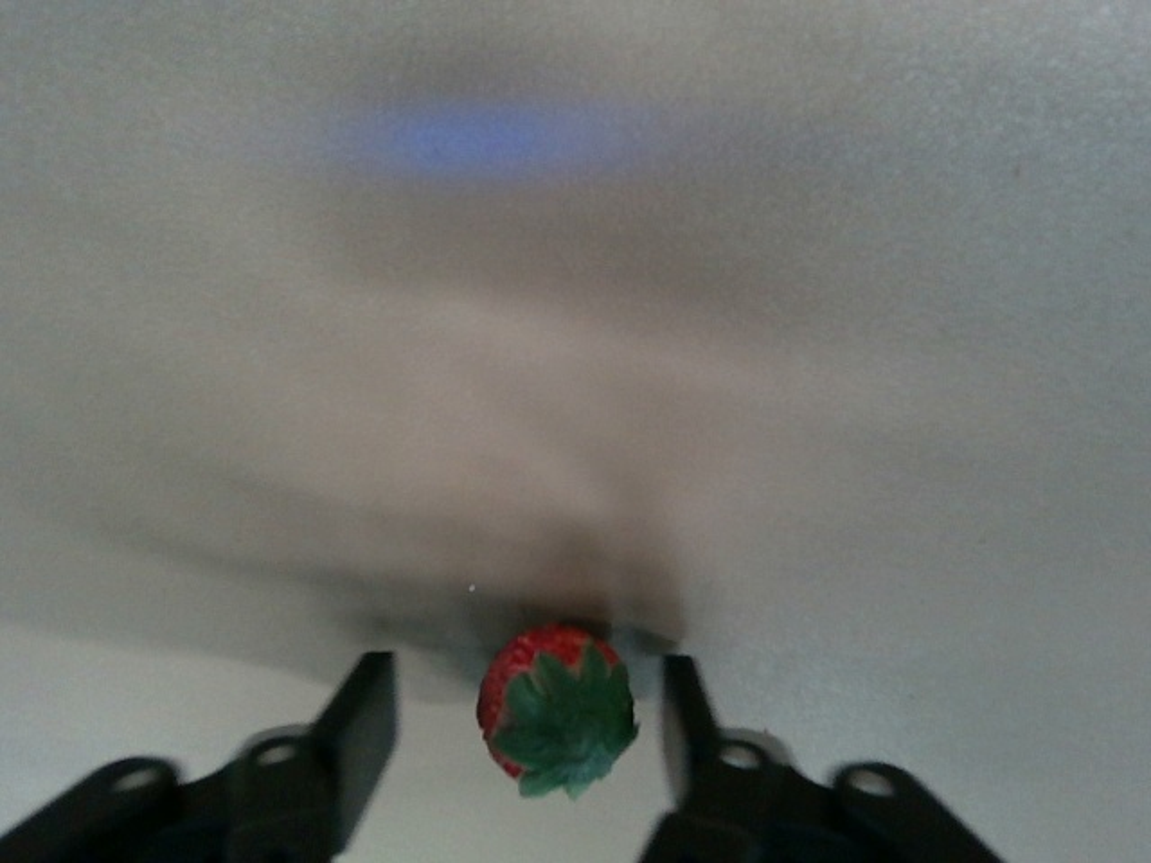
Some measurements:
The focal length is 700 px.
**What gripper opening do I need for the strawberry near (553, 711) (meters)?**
Just about 0.031 m.

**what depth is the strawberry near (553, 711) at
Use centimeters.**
I'd estimate 13.2 cm.

